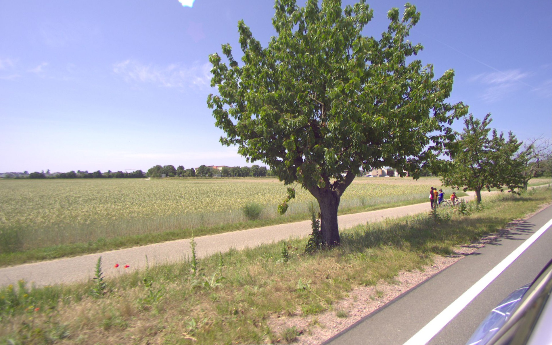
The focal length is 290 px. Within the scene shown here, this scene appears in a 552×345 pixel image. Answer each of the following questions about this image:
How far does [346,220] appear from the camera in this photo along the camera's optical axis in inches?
610

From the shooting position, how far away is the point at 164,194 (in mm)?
17678

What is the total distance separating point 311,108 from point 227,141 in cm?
248

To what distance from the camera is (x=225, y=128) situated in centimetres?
752

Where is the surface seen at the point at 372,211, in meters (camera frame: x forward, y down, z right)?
(19.57, 2.79, 6.84)

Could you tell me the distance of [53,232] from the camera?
9.48 m

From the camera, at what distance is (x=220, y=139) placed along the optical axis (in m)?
7.96

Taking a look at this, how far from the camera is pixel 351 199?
20512mm

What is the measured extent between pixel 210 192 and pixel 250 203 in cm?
655

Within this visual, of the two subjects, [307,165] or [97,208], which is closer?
[307,165]

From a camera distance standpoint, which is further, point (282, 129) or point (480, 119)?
point (480, 119)

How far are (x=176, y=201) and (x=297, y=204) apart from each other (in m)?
6.96

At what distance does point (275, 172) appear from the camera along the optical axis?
21.5ft

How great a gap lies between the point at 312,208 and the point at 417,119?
3662 mm

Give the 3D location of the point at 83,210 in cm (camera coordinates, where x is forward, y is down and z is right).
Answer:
(1138, 159, -755)

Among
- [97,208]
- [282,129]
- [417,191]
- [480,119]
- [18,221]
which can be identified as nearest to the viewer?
[282,129]

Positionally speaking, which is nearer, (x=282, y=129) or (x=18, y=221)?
(x=282, y=129)

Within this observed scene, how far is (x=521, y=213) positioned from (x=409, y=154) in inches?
233

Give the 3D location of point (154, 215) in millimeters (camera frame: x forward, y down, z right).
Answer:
(11721, 1829, -4851)

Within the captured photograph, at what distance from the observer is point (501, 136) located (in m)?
16.8

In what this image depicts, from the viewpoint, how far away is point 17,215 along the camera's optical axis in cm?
991

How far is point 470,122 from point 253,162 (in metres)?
15.3

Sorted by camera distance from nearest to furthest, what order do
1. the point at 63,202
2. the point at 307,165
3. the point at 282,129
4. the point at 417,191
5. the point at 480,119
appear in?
the point at 307,165, the point at 282,129, the point at 63,202, the point at 480,119, the point at 417,191
